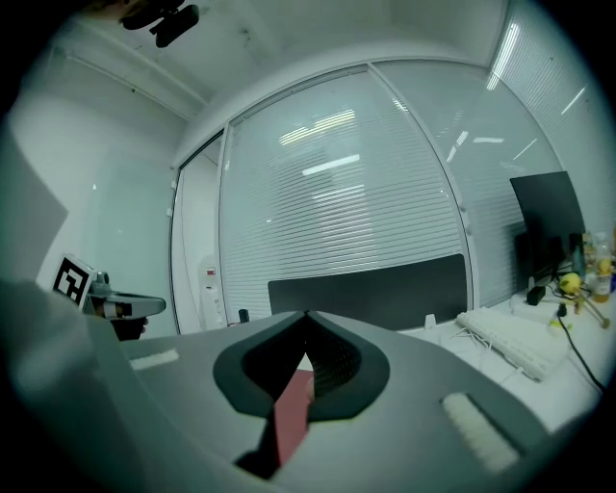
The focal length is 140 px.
> Taking depth into account, what's the distance between the surface at [271, 145] and the surface at [281, 206]?
Around 42.5 cm
> Taking depth into account, what's the distance between the surface at [360, 160] and the surface at [397, 128]?
Around 27.1 cm
> Taking depth into account, what's the distance between the surface at [207, 147] and the surface at [251, 271]?
Around 143.5 cm
> How far into the scene is the surface at [397, 128], counting from the camera?
Around 52.3 cm
> What's the camera's distance to the surface at [272, 290]?
Around 62.2 cm
> What's the camera's distance to the surface at [360, 160]?
Around 57.8 cm
> What's the camera depth reading for the surface at [281, 206]?
Around 69.3 cm
> The surface at [207, 147] — depth?
Around 117.6 cm
